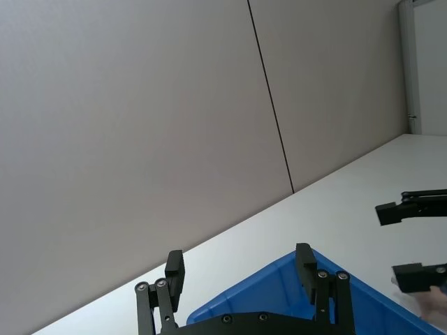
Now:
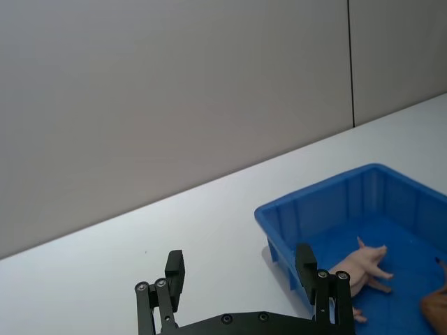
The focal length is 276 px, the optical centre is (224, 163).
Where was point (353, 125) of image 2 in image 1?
[293, 191]
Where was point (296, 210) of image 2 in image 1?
[230, 311]
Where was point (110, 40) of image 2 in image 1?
[34, 140]
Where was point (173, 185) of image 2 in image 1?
[113, 278]
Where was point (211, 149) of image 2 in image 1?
[152, 234]
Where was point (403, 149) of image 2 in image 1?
[336, 216]
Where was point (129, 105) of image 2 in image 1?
[57, 202]
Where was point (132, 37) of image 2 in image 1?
[58, 135]
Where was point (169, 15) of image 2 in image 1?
[96, 111]
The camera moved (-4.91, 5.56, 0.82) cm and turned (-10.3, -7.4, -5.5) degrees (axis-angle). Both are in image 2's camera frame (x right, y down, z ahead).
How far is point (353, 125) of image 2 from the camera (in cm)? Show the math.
Same point in image 1: (293, 191)
Lens distortion: small
Without the rotation = (293, 191) rotated by (10.3, 7.4, 5.5) degrees = (331, 150)
Shift in y = 150 − 125 = 25 px
Pixels from centre = 150 − 163 = -13 px
Depth = (focal length × move down − pixels from centre × move ahead) / shift = (276 × 5.56 − (-13) × 0.82) / 25 = (1534.56 − (-10.66)) / 25 = 1545.22 / 25 = 61.8 cm
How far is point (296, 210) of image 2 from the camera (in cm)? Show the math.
Same point in image 1: (230, 311)
Lens distortion: small
Without the rotation = (230, 311) rotated by (10.3, 7.4, 5.5) degrees = (253, 255)
Shift in y = 255 − 210 = 45 px
Pixels from centre = 255 − 163 = 92 px
Depth = (focal length × move down − pixels from centre × move ahead) / shift = (276 × 5.56 − 92 × 0.82) / 45 = (1534.56 − 75.44) / 45 = 1459.12 / 45 = 32.4 cm
